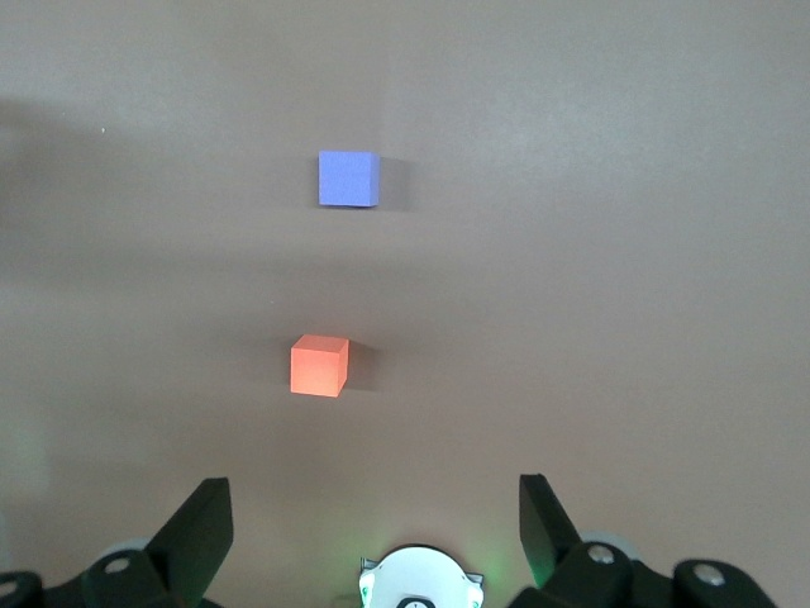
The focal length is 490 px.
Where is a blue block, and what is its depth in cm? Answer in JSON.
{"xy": [347, 174], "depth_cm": 56.1}
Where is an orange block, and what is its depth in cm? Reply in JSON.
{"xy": [319, 367], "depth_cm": 61.9}
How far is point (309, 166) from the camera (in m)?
0.623
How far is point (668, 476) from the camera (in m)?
0.666
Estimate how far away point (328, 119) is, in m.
0.606
